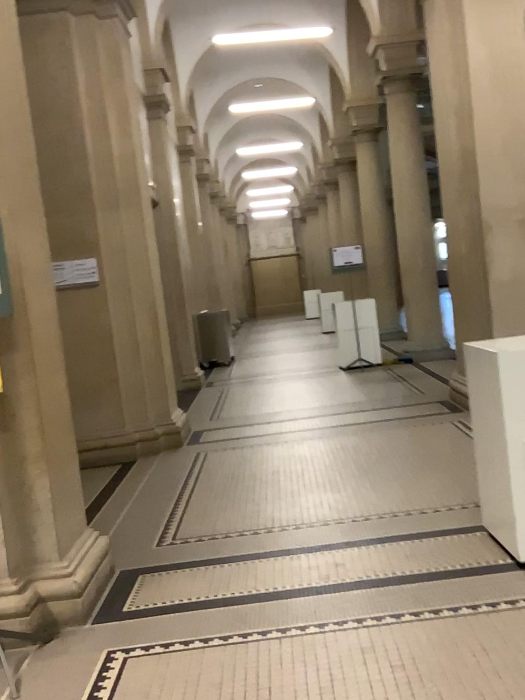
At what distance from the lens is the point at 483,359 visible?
3.84 m

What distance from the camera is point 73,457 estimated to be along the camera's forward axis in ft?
13.8

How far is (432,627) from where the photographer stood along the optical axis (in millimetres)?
3289

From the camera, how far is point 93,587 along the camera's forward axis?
3956 mm

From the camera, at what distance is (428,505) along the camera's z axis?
15.9 feet

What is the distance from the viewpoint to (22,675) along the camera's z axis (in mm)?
3328

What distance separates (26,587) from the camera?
3.73 m

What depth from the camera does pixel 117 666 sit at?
10.8ft

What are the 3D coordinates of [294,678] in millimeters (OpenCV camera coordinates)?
(115, 1171, 3009)

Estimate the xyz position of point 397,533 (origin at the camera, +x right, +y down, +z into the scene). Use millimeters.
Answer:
(717, 973, 4474)

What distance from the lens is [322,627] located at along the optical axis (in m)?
3.42

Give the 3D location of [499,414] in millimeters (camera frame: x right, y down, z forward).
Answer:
(1078, 293, 3801)
